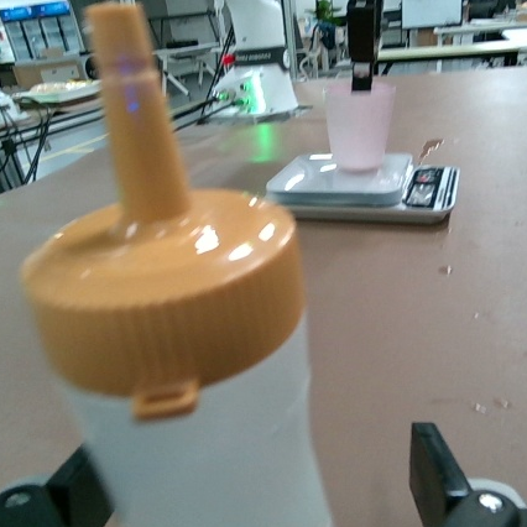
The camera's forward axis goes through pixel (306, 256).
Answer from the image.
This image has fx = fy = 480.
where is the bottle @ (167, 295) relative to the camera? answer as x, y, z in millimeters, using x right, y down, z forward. (-21, 6, 72)
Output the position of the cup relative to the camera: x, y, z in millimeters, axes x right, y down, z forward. (52, -145, 490)
